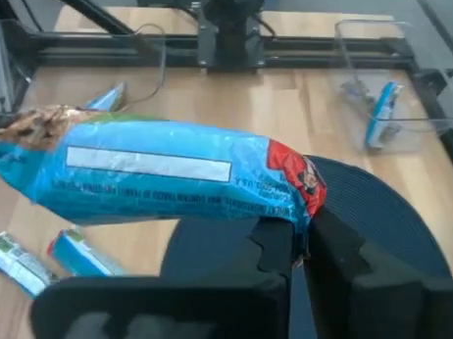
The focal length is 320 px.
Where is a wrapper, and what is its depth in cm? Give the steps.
Location: (112, 168)
Edges: (132, 221), (145, 117)
Size in the image = √((145 − 132)² + (221 − 117)²) = 105 px
Real size ≈ 3.2 cm
Depth = focal length × real size ÷ size in the image = 320 × 3.2 ÷ 105 = 9.8 cm
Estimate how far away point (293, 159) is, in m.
0.095
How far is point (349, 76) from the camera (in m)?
0.542
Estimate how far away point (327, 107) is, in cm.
57.9
